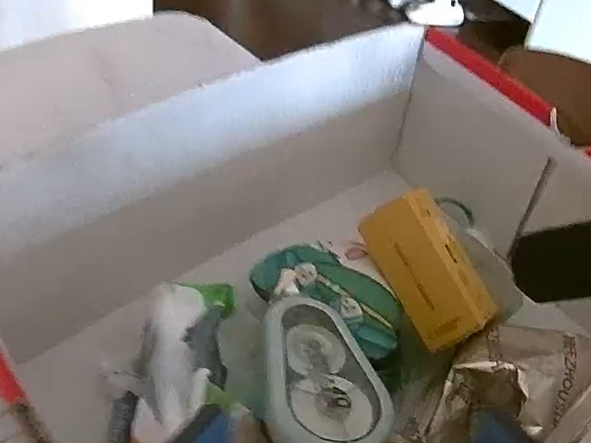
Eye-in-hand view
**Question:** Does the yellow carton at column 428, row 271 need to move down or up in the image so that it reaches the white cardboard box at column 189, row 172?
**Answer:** up

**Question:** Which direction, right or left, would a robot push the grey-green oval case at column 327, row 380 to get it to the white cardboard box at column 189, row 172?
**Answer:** left

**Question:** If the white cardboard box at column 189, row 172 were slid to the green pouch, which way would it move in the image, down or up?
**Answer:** down

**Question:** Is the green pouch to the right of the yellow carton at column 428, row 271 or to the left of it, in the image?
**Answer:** left

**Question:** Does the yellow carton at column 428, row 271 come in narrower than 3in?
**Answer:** yes

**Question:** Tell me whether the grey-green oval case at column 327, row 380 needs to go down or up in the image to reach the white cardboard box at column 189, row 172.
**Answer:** up

